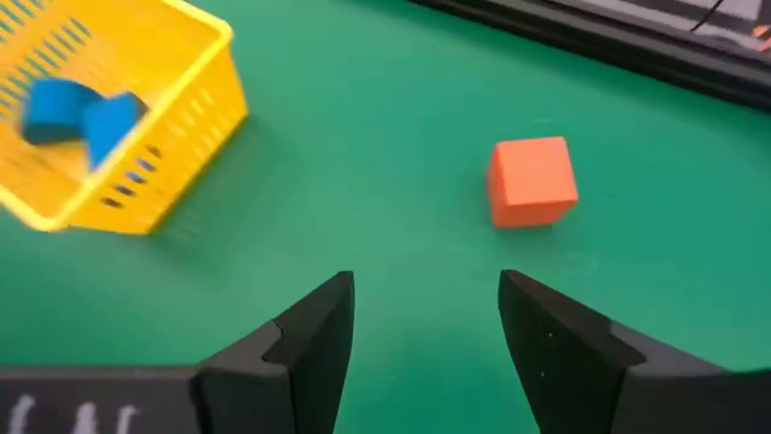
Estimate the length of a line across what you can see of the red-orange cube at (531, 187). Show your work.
True size ≈ 4.1 cm
Endpoints: (527, 138), (535, 226)
Size in the image = √((535 - 527)² + (226 - 138)²) = 88 px
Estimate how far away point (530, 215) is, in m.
0.175
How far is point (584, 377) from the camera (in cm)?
6.6
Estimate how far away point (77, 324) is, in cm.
19.3
